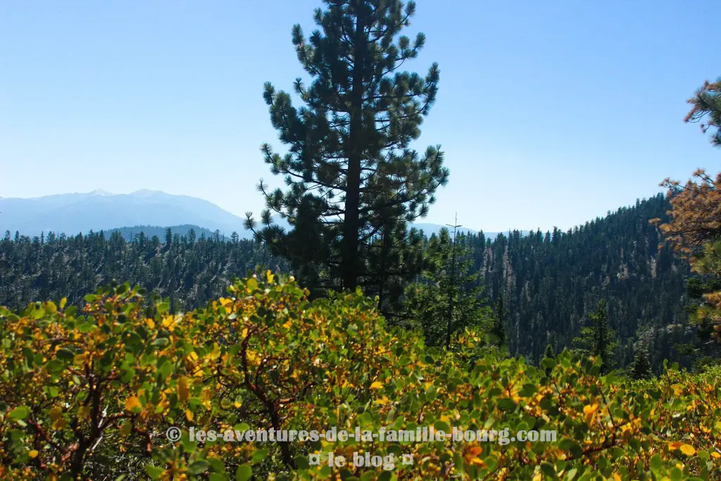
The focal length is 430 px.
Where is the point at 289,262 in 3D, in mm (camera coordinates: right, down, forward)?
(-2145, 662, 13070)

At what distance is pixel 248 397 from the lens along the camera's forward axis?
2.86 m

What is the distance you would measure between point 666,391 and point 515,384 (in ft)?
7.01

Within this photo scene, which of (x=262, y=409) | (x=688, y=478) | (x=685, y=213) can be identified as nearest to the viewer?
(x=688, y=478)

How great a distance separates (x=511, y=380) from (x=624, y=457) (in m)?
0.84

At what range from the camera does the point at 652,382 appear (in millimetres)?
6012

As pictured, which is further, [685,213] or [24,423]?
[685,213]

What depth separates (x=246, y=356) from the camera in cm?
250

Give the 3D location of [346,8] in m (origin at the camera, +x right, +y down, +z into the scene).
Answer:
(-0.44, -7.03, 13.08)

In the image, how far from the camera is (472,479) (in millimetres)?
1490

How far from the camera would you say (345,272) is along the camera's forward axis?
1241cm

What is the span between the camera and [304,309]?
136 inches

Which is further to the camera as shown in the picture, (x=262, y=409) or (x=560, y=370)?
(x=262, y=409)

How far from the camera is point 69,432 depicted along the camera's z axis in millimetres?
2451

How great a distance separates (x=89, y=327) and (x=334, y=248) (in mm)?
10975

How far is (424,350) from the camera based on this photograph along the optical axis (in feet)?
11.3

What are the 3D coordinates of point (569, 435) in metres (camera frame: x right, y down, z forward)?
(0.94, 0.88, 1.94)

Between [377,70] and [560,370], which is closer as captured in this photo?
[560,370]

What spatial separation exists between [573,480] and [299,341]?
184 centimetres

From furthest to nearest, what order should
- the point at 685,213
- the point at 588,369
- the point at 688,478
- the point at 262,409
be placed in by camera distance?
the point at 685,213
the point at 262,409
the point at 588,369
the point at 688,478

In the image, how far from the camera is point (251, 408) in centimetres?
293

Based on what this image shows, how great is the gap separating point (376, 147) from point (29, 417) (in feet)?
37.1

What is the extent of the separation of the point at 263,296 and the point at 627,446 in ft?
7.37
